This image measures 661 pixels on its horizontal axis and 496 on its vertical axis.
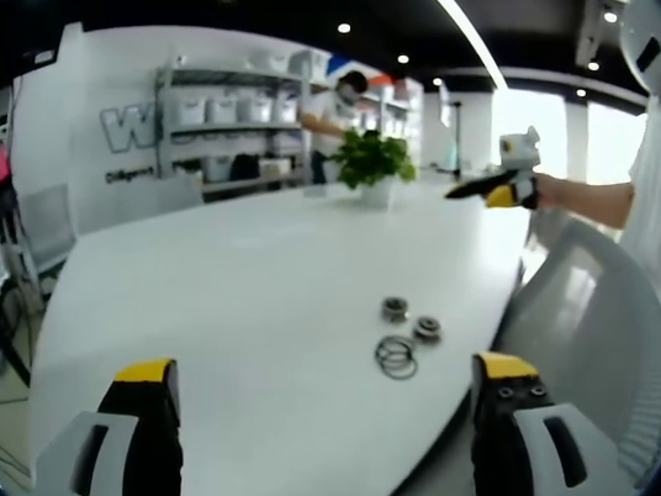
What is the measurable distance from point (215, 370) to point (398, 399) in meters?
0.207

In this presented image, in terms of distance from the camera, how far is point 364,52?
10.783 ft

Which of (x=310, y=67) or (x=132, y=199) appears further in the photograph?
(x=310, y=67)

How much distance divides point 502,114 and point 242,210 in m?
5.290

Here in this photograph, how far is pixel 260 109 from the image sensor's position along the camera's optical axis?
2.148 m

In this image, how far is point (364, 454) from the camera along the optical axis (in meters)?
0.175

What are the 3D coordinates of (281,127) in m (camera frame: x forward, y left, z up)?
(2.446, 0.490, 1.226)

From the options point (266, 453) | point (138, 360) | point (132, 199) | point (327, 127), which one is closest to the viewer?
point (266, 453)

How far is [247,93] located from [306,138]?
36.19 inches

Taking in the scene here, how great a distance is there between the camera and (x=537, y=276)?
0.342 metres

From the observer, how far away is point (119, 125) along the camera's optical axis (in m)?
1.693

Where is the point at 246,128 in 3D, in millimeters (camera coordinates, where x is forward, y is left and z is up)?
(2388, 858, 1217)

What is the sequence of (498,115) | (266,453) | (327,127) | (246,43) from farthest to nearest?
(498,115) > (246,43) > (327,127) > (266,453)

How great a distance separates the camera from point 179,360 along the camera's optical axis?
0.872 ft

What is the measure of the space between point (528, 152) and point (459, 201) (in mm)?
952

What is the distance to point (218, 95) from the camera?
227.9 centimetres

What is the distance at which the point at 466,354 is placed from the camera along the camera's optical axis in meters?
0.282

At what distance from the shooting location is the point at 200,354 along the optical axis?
282 millimetres

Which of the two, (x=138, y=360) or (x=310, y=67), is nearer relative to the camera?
(x=138, y=360)

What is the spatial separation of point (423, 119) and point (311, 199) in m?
4.869

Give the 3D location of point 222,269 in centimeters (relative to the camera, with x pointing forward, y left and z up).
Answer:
(50.7, 22.2, -4.6)

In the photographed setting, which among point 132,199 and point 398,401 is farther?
point 132,199

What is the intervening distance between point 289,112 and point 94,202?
2190 millimetres
